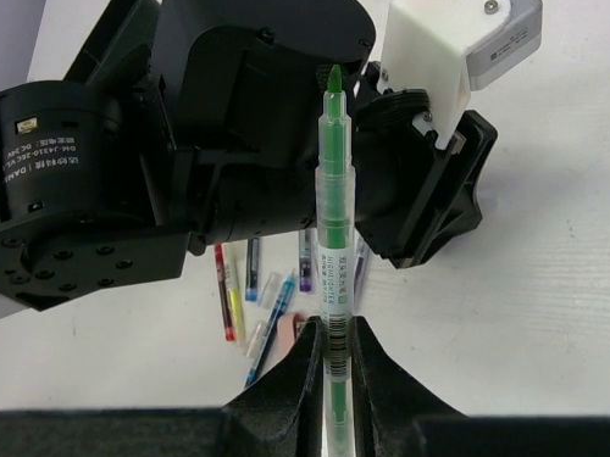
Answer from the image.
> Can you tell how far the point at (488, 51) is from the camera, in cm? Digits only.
20
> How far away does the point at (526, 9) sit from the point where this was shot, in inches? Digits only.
8
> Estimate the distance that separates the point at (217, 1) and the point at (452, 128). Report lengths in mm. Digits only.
119
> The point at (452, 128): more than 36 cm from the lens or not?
no
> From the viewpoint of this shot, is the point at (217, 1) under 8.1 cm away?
no
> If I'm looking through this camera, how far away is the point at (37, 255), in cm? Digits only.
17
